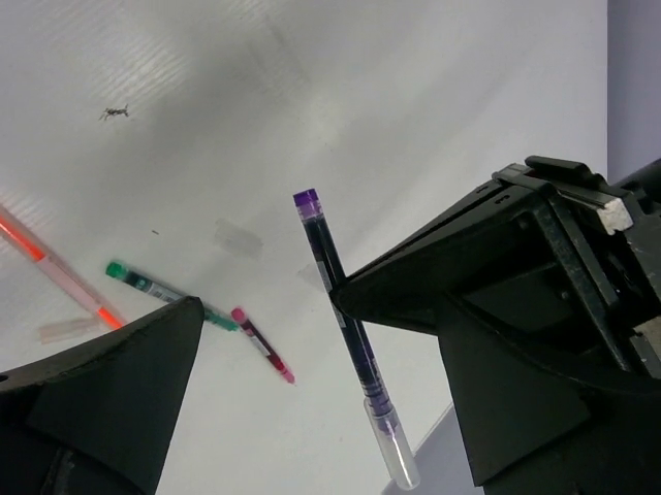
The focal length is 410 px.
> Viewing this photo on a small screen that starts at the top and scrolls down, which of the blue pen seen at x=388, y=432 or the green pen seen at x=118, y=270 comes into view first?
The green pen
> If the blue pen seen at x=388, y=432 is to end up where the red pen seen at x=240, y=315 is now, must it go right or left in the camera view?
Left
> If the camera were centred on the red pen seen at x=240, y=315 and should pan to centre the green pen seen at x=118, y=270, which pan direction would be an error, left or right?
Right
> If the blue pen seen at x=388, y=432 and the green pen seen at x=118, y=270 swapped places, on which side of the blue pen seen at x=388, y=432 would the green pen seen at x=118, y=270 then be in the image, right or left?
Right
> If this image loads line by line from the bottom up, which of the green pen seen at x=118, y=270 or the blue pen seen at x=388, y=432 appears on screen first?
The blue pen
